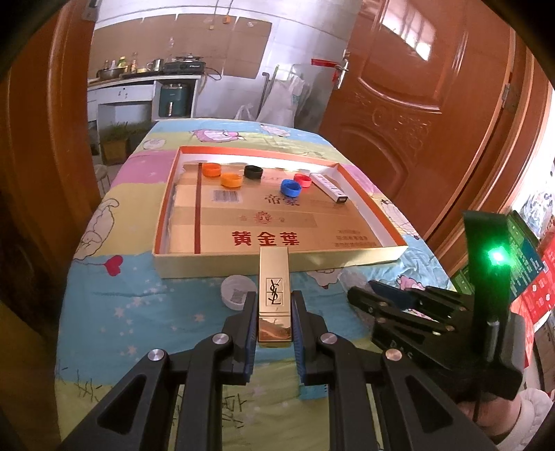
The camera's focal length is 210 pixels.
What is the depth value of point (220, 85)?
around 151.2 cm
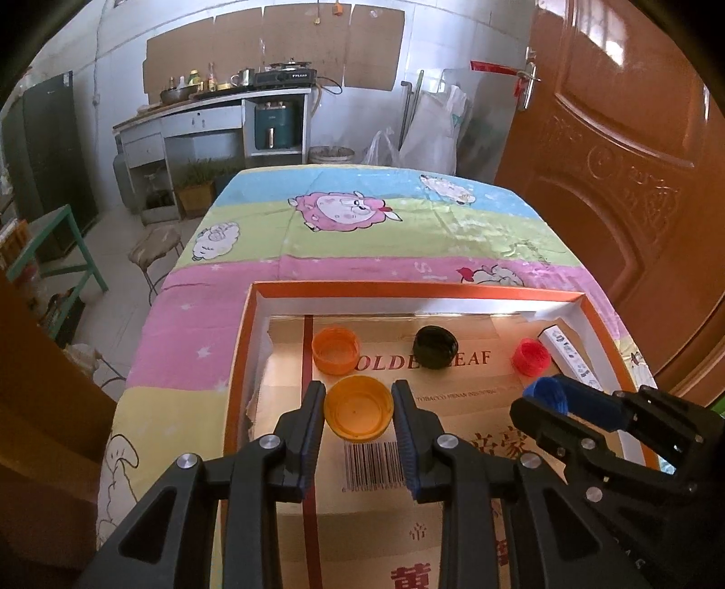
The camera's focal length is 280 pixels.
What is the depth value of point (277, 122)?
around 118.7 cm
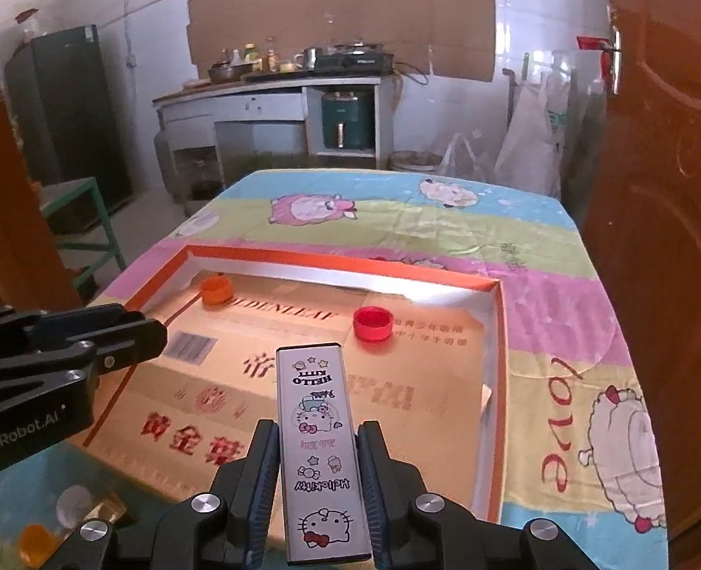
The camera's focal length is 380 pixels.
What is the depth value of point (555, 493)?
around 17.3 cm
